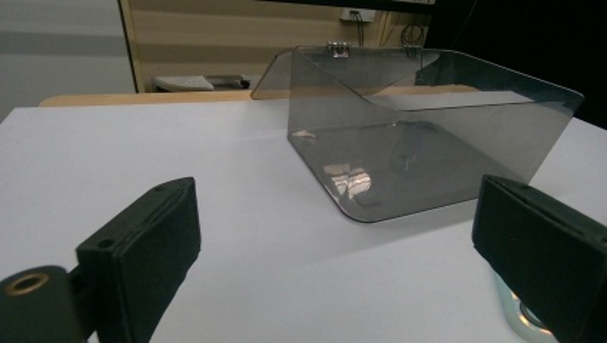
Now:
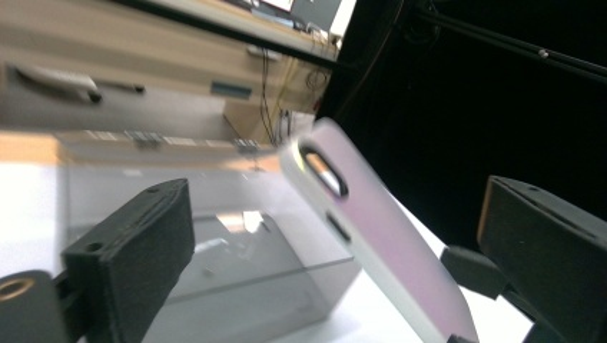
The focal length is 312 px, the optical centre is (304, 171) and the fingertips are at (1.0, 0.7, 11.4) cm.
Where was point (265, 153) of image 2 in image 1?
[428, 53]
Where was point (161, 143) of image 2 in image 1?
[350, 49]
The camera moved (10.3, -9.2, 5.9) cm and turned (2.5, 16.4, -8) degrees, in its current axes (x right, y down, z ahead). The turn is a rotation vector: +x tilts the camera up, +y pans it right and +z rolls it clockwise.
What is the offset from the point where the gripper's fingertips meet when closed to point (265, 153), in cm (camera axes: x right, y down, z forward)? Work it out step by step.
Match in image 1: (428, 53)
Lens distortion: small
With the camera's turn undone = (428, 53) rotated by (-2.5, -16.4, 8) degrees = (345, 87)
Shift in x = 345 - 265 = 80 px
Pixels from centre = 345 - 304 = 41 px
Depth = (focal length * move right - pixels from centre * move ahead) / shift = (312 * 10.3 - 41 * 5.9) / 80 = (3213.6 - 241.9) / 80 = 2971.7 / 80 = 37.1 cm
Right of the camera = (x - centre x) * depth / focal length = (265 - 304) * 37.1 / 312 = -4.6 cm
Down from the camera = (y - centre y) * depth / focal length = (153 - 171) * 37.1 / 312 = -2.1 cm
From the fingertips = (right, down, depth) - fingertips = (-4.6, -2.1, 37.1) - (1.0, 0.7, 11.4) = (-5.6, -2.8, 25.7) cm
Between the fingers? no
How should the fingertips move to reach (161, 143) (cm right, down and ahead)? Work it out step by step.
Match in image 1: (350, 49)
Lens distortion: small
With the camera's turn undone = (350, 49) rotated by (-2.5, -16.4, 8) degrees = (276, 67)
Shift in x = 276 - 161 = 115 px
Pixels from centre = 276 - 304 = -28 px
Depth = (focal length * move right - pixels from centre * move ahead) / shift = (312 * 10.3 - (-28) * 5.9) / 115 = (3213.6 - (-165.2)) / 115 = 3378.8 / 115 = 29.4 cm
Right of the camera = (x - centre x) * depth / focal length = (161 - 304) * 29.4 / 312 = -13.5 cm
Down from the camera = (y - centre y) * depth / focal length = (143 - 171) * 29.4 / 312 = -2.6 cm
From the fingertips = (right, down, depth) - fingertips = (-13.5, -2.6, 29.4) - (1.0, 0.7, 11.4) = (-14.5, -3.3, 18.0) cm
Between the fingers? no
